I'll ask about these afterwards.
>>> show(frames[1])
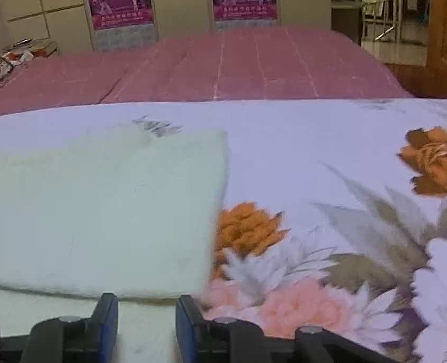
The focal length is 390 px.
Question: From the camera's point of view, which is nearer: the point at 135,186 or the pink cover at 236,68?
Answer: The point at 135,186 is closer to the camera.

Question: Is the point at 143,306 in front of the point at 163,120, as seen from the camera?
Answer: Yes

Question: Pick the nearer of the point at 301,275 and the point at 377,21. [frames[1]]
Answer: Pretty sure it's the point at 301,275.

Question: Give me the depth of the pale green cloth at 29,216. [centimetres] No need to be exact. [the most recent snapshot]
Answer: Its depth is about 25 cm.

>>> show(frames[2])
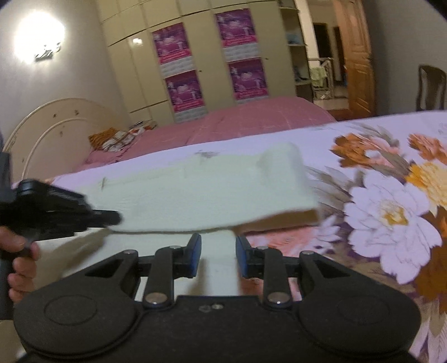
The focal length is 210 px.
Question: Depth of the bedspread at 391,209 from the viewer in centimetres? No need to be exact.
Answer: 19 cm.

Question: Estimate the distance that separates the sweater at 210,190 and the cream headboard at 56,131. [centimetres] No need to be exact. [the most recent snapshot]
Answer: 164 cm or so.

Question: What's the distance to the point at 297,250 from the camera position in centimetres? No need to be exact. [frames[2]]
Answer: 19 cm, roughly.

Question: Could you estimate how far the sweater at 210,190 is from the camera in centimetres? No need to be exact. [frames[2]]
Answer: Somewhere near 30 cm.

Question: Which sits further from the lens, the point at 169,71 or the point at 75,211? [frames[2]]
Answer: The point at 169,71 is further away.

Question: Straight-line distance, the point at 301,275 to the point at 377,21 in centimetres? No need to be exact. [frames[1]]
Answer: approx 440 cm

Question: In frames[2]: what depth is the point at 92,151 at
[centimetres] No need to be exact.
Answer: The depth is 166 cm.

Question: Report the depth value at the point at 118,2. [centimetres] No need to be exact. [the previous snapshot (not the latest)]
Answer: Around 224 cm.

